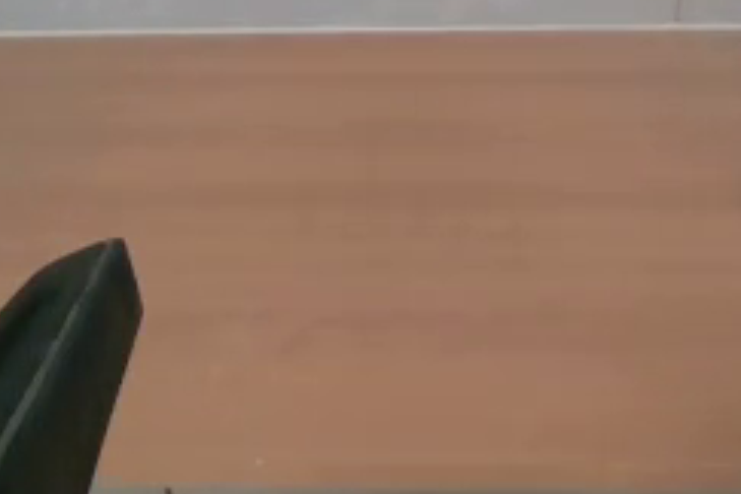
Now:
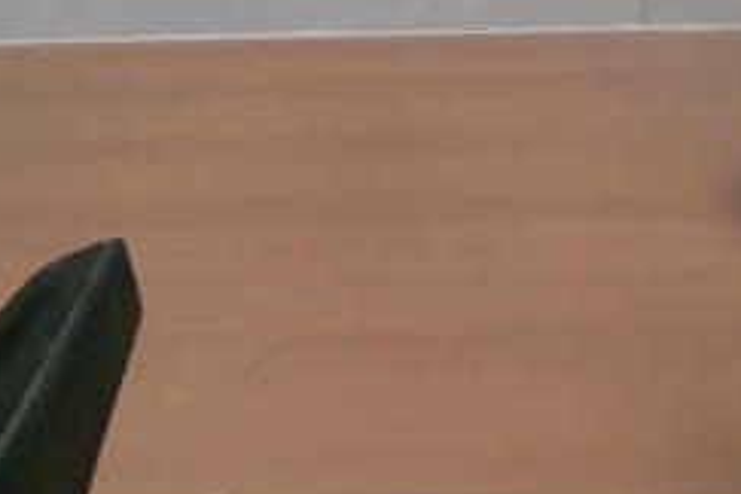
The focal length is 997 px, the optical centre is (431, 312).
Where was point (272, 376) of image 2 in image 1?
[310, 353]
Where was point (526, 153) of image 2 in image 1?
[559, 146]
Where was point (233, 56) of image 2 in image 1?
[273, 49]
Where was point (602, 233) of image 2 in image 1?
[633, 223]
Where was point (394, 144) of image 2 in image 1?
[430, 135]
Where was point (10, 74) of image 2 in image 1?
[57, 64]
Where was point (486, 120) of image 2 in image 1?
[520, 113]
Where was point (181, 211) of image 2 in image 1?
[222, 196]
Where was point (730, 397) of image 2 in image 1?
out of view
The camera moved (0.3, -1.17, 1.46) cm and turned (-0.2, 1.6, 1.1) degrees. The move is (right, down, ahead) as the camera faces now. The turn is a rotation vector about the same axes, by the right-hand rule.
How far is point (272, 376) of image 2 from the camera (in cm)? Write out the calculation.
In image 1: (310, 353)
Lens distortion: small
Corrected for the turn = (310, 353) rotated by (0.2, -1.6, -1.1) degrees = (282, 352)
Disparity in y = 352 - 376 = -24 px
Pixels from centre = 352 - 312 = 40 px
Depth = (focal length · move down - pixels from centre · move ahead) / disparity = (997 · (-1.17) - 40 · 1.46) / (-24) = (-1166.49 - 58.4) / (-24) = -1224.89 / (-24) = 51.0 cm
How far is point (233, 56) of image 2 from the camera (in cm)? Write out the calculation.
In image 1: (273, 49)
Lens distortion: small
Corrected for the turn = (273, 49) rotated by (0.2, -1.6, -1.1) degrees = (239, 47)
Disparity in y = 47 - 56 = -9 px, too small to triangulate
Depth ≈ 87.3 cm
